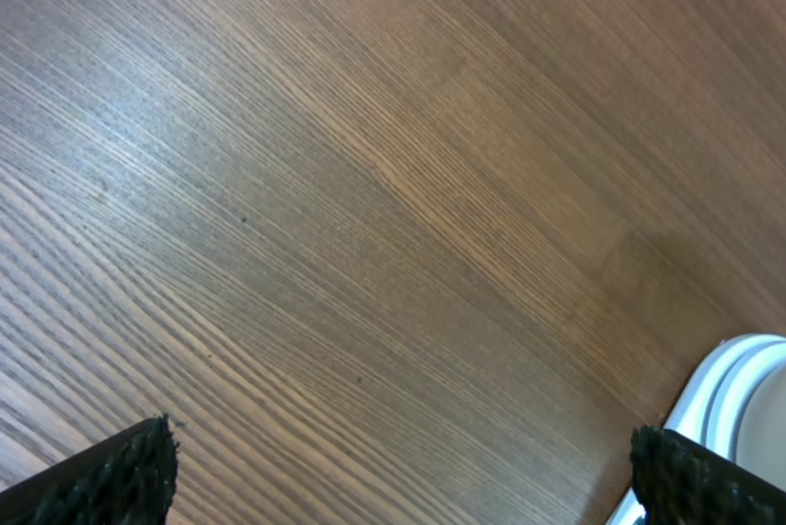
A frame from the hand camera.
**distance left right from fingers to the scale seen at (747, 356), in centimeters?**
23.1 centimeters to the right.

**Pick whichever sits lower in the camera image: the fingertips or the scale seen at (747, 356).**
The fingertips.

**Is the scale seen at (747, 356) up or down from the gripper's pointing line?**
Down.

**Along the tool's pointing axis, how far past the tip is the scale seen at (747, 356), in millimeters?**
About 211 millimeters.

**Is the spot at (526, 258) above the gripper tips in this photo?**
Yes.

